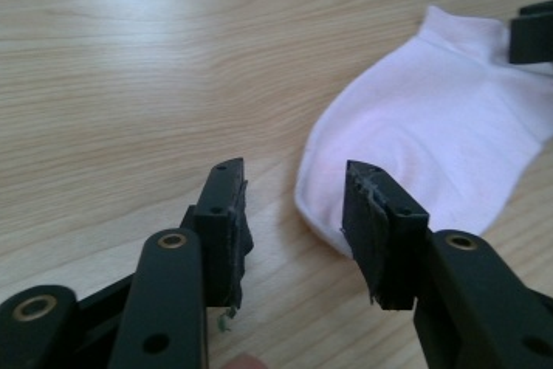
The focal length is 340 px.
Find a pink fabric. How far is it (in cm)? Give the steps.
Location: (446, 117)
Opposite edges: (360, 76), (502, 204)
Size in pixels = √((502 − 360)² + (204 − 76)²) = 191 px
Actual size ≈ 7.8 cm
Distance from the camera = focal length × actual size ÷ size in pixels = 340 × 7.8 ÷ 191 = 13.9 cm
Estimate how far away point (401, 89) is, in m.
0.151
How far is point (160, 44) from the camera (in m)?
0.142
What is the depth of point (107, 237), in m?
0.099
